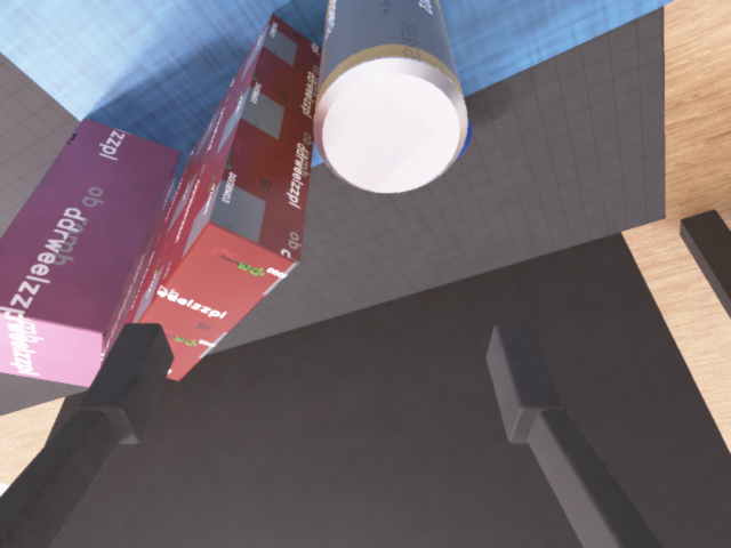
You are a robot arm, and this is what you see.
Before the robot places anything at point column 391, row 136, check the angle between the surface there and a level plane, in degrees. 0 deg
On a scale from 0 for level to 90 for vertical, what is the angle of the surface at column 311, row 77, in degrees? 90 deg
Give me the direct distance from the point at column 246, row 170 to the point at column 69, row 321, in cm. 14 centimetres
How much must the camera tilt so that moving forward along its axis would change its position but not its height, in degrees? 39 deg
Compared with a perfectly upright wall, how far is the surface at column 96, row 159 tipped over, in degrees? 0 deg
